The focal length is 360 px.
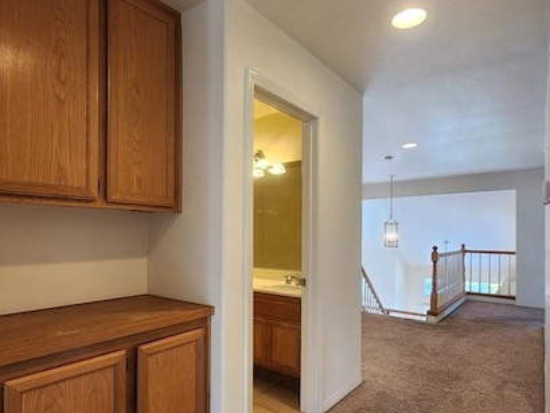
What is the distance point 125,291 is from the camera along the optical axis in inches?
75.1

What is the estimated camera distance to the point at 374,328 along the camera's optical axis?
4797 millimetres

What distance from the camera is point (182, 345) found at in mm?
1537

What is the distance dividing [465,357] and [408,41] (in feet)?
10.5

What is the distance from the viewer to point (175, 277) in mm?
1878

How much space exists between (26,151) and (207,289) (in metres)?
0.98

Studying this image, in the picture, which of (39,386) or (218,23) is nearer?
(39,386)

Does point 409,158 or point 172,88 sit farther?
point 409,158

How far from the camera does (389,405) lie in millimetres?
2628

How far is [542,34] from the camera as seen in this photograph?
7.92 feet

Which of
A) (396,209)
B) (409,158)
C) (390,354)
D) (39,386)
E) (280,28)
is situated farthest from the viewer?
(396,209)

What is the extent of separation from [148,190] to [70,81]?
0.56m

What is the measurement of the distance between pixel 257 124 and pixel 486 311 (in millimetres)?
5103

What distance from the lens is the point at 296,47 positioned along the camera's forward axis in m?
2.33

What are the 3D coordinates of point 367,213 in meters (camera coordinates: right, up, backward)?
(2.45, -0.24, -10.15)

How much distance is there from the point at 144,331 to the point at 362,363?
271 centimetres

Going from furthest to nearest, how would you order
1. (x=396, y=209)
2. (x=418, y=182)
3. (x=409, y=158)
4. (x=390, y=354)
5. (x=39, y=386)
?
1. (x=396, y=209)
2. (x=418, y=182)
3. (x=409, y=158)
4. (x=390, y=354)
5. (x=39, y=386)

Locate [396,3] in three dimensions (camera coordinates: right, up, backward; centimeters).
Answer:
(59, 101, -200)

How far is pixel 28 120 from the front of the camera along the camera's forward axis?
131 centimetres

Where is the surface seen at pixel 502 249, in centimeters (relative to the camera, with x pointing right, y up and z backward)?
(533, -109, -914)

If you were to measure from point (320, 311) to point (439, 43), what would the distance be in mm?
1846

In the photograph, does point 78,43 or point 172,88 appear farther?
point 172,88

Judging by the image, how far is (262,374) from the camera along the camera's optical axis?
9.73ft
